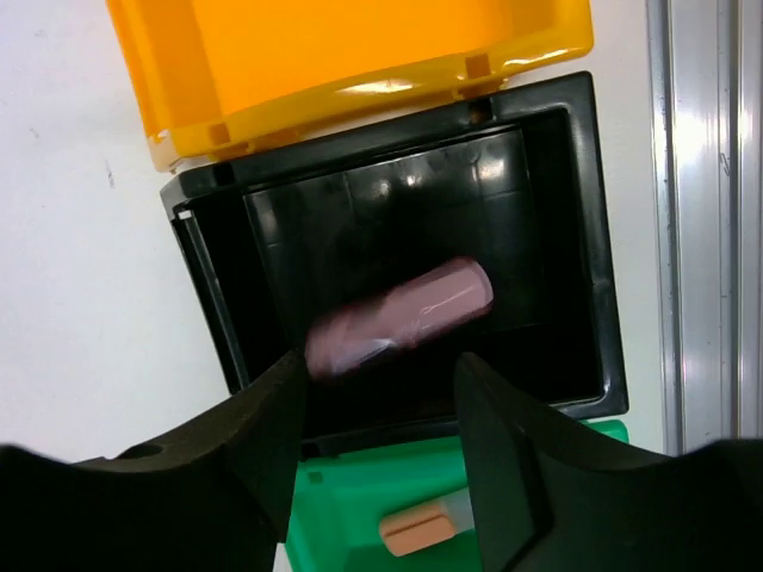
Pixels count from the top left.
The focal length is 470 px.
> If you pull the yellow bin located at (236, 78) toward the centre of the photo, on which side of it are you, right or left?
right
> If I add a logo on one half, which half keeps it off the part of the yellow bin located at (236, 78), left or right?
right
